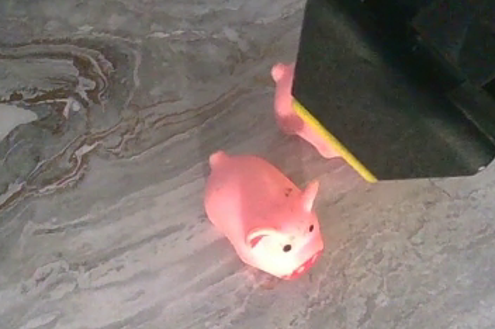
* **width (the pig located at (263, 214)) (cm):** 4.4
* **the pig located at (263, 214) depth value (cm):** 18.4
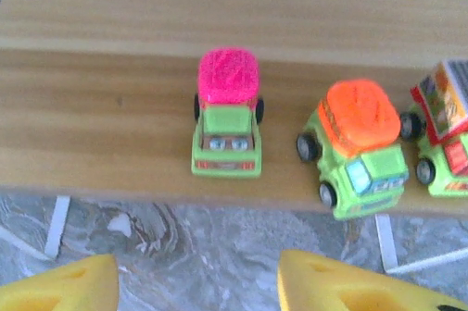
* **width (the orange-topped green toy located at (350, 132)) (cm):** 3.5
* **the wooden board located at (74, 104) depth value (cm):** 18.1
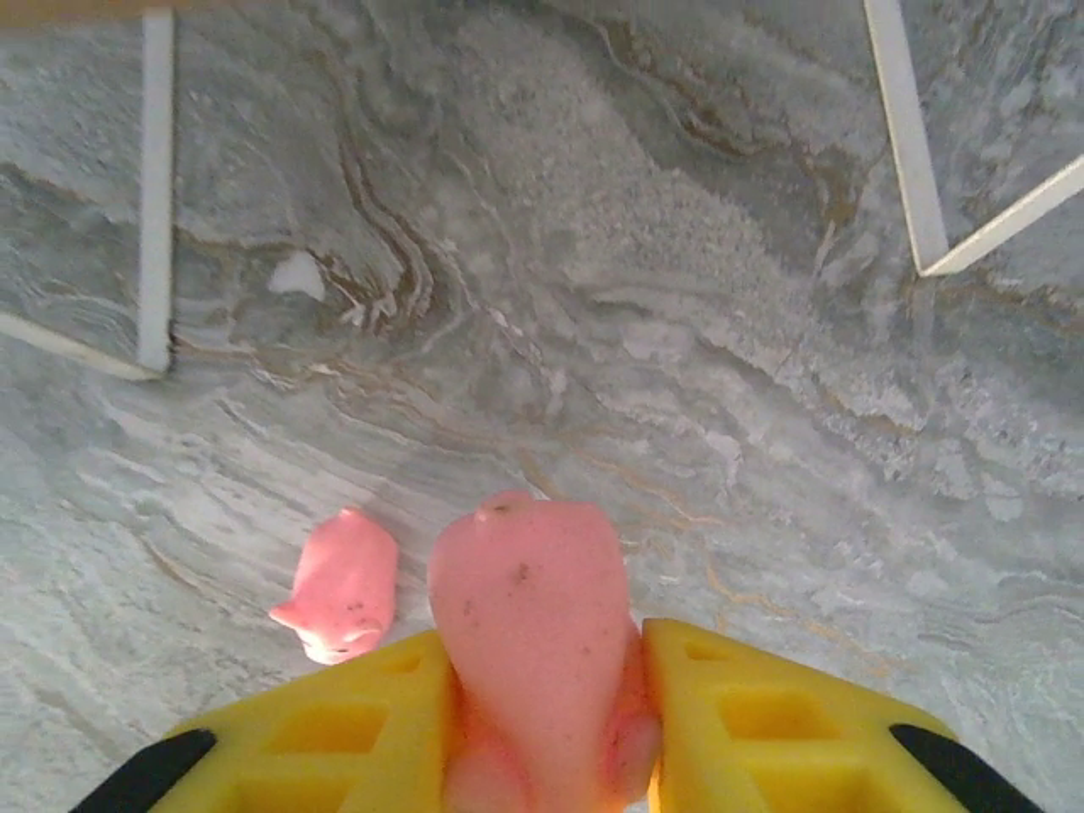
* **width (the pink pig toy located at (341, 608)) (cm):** 3.3
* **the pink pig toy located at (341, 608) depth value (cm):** 19.8
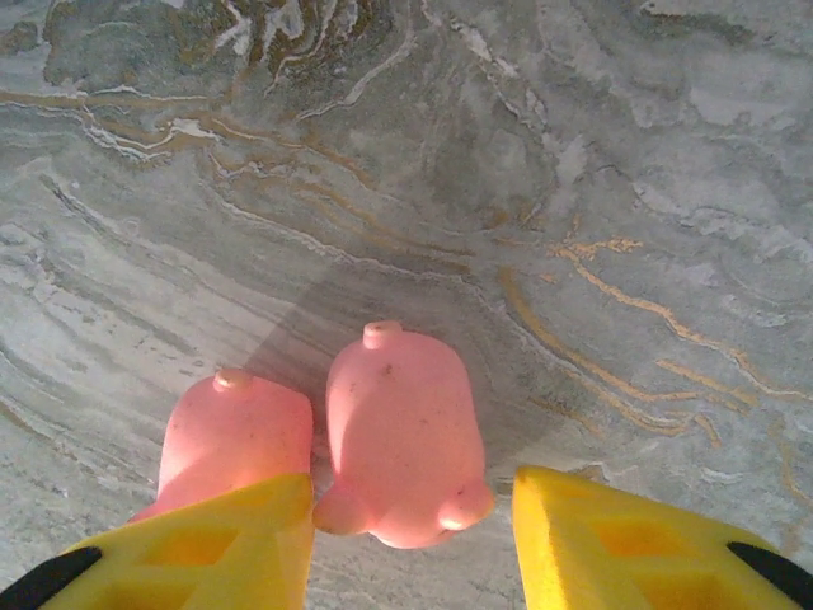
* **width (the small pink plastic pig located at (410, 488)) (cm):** 2.8
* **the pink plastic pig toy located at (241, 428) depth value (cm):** 9.4
